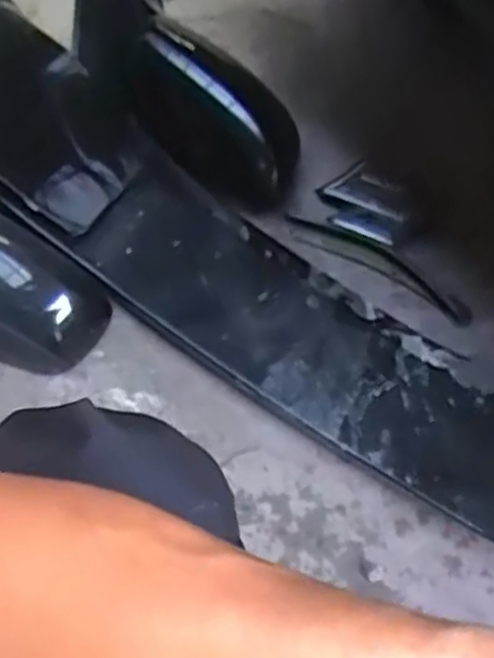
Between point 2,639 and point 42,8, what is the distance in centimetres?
89.4

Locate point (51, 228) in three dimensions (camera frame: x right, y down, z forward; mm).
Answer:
(-195, -98, 764)

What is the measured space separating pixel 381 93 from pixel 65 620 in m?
0.764

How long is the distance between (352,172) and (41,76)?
0.367 m

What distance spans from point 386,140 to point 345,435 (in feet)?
1.165

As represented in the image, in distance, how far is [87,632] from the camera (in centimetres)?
26.4

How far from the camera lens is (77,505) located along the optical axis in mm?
275

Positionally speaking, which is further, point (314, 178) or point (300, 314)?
point (314, 178)

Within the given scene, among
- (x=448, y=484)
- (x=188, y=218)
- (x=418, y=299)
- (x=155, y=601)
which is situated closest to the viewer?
(x=155, y=601)

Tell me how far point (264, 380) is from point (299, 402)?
41mm

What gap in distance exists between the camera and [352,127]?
91.0 cm

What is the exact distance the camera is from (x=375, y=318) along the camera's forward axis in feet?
2.652

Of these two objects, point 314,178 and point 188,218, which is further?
point 314,178

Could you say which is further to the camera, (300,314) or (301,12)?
(301,12)

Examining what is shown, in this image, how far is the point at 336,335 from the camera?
2.612ft

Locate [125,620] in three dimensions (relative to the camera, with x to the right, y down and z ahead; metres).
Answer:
(-0.044, 0.106, 0.264)

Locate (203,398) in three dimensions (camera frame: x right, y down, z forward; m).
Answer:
(-0.047, 0.076, 0.814)

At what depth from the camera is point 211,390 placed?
2.667 feet

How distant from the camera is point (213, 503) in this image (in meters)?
0.349

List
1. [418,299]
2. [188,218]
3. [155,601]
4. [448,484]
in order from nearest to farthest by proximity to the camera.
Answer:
[155,601]
[448,484]
[188,218]
[418,299]

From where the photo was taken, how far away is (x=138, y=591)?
0.267 metres

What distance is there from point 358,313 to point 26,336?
34.1 cm

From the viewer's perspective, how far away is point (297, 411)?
759mm
